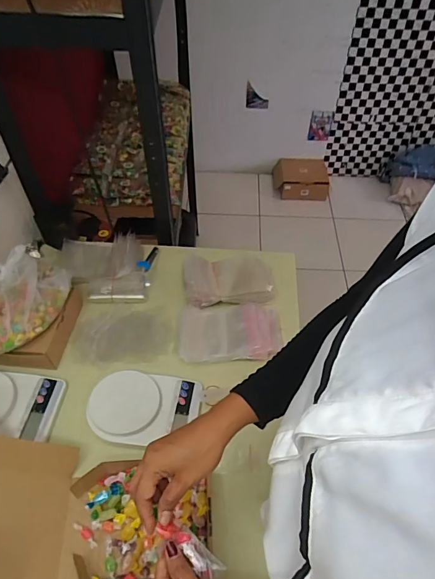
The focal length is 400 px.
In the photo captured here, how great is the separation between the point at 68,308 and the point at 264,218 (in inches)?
66.91

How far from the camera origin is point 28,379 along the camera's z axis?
2.268ft

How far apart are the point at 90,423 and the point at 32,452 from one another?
0.094m

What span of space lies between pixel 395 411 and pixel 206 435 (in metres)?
0.233

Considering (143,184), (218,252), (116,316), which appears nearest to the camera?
(116,316)

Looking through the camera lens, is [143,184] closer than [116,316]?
No

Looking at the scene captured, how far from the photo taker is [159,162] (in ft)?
2.866

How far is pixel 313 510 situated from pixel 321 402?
0.076m

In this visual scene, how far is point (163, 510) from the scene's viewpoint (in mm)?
412

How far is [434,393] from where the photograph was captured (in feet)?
0.731

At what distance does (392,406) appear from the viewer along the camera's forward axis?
0.239 meters

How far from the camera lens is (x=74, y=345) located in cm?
73.8

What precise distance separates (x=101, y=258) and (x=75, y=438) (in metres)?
0.412

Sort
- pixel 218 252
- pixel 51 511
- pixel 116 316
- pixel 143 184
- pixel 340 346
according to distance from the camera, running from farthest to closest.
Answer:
pixel 143 184
pixel 218 252
pixel 116 316
pixel 51 511
pixel 340 346

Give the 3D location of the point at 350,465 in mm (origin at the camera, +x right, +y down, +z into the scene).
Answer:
(87, 115, 248)

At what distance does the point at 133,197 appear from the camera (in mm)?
1170

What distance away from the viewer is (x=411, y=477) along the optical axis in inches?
8.33

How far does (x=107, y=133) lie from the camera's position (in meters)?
1.353

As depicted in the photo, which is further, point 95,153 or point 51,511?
point 95,153

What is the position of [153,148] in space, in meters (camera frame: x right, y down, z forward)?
(-0.128, -0.278, 0.847)

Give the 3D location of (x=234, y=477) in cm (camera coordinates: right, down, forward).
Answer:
(2.6, 29.7, 60.2)

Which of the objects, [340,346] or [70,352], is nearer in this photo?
[340,346]

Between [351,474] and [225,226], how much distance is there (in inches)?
77.58
